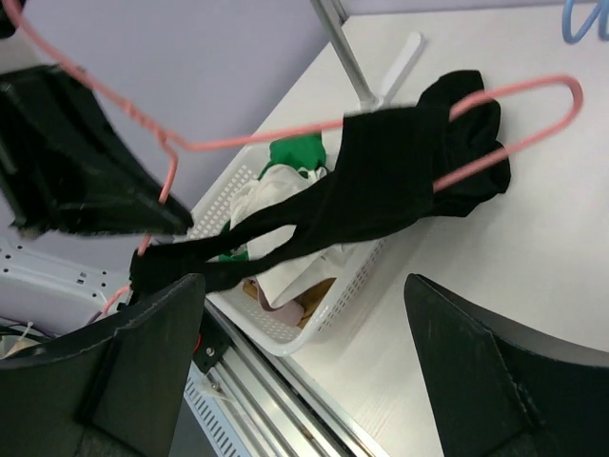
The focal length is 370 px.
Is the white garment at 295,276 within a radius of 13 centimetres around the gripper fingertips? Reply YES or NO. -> NO
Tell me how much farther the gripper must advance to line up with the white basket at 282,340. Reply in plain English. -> The white basket at 282,340 lies ahead of the gripper tips, along the gripper axis, by 0.108 metres.
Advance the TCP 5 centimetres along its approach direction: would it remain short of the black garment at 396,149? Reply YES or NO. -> YES
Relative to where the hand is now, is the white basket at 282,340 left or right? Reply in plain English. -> To center on the white basket at 282,340, the arm must translate left.
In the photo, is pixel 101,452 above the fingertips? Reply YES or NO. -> NO.
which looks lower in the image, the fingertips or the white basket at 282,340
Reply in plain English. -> In the image, the white basket at 282,340 appears lower than the fingertips.
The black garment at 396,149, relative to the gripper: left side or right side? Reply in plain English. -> The lateral correction needed for the black garment at 396,149 is to the right.
